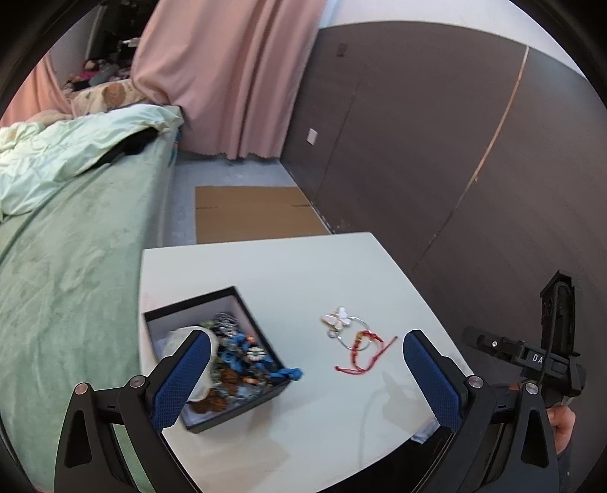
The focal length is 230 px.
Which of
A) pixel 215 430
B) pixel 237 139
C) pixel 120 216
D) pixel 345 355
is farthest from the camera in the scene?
pixel 237 139

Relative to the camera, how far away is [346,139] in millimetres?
1029

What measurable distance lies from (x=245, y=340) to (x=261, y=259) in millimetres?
170

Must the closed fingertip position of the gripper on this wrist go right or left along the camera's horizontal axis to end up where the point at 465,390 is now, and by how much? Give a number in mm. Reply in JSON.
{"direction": "right", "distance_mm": 56}

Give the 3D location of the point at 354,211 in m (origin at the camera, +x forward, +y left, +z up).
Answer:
(1.061, -0.229, 0.244)

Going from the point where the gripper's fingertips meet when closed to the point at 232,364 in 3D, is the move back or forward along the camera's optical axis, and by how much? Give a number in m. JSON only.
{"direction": "forward", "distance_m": 0.076}

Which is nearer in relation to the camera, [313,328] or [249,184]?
[313,328]

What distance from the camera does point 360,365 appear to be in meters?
0.27

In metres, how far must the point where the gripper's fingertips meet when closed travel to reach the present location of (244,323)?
0.12

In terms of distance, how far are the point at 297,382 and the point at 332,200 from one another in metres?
1.09

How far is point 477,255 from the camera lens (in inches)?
21.94

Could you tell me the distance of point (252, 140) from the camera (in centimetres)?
148.8

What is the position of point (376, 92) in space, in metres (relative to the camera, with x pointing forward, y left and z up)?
(0.795, -0.316, 0.756)

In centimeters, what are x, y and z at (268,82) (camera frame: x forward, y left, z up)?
(118.2, 24.2, 118.9)

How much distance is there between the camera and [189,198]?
1.15 metres

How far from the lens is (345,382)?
0.25 metres

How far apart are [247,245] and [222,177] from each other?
1239 mm

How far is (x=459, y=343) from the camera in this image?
61.7 cm

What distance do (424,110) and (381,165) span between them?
0.31 metres

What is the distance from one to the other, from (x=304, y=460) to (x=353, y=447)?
0.181 feet

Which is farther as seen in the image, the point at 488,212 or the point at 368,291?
the point at 488,212

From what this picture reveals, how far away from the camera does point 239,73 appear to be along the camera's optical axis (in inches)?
41.91

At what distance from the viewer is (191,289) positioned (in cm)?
28.0

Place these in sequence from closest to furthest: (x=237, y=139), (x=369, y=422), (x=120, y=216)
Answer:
(x=369, y=422) < (x=120, y=216) < (x=237, y=139)

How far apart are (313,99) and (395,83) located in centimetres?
70.2

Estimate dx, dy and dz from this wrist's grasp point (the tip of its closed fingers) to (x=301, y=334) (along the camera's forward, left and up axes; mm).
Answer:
(153, 5, -53)

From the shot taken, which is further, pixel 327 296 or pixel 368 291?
pixel 368 291
